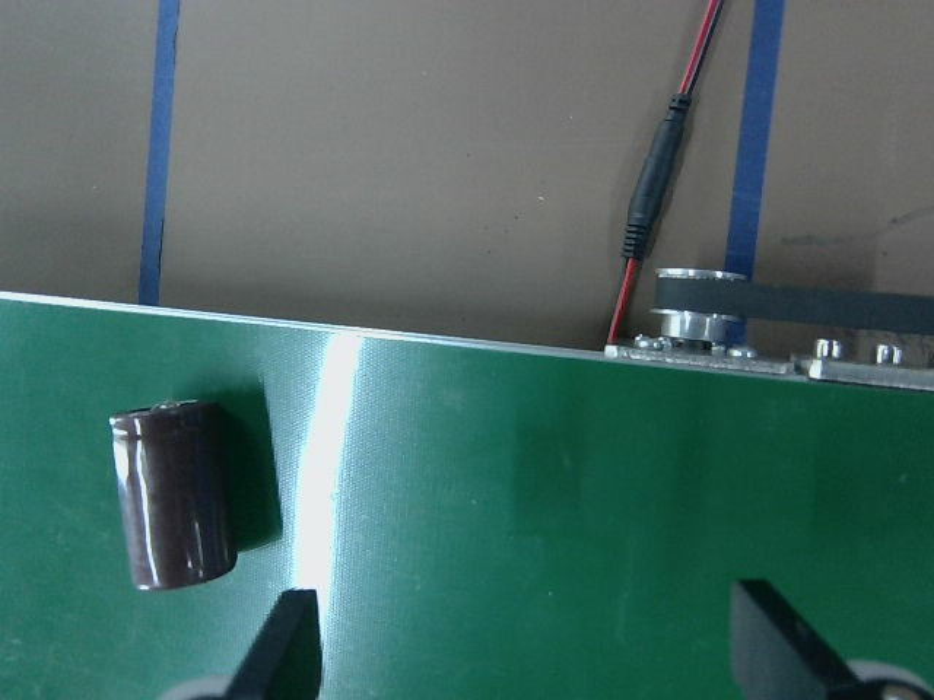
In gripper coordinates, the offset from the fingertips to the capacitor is 104 millimetres to the left, 26 millimetres up and 48 millimetres forward.
